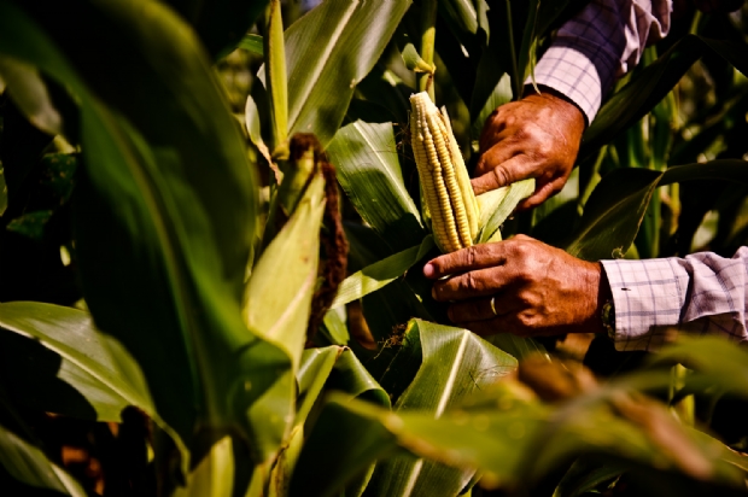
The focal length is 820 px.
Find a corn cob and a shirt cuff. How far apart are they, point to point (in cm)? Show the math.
Corn cob: pixel (443, 176), depth ≈ 73.0 cm
Shirt cuff: pixel (646, 300), depth ≈ 77.8 cm
Difference across the image ≈ 22.8 cm
Depth difference = 77.8 - 73.0 = 4.8 cm
Distance = √(difference across the image² + depth difference²) = √(22.8² + 4.8²) = 23.3 cm
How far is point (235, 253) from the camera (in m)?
0.467
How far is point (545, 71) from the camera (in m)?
0.938
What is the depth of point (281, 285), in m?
0.501
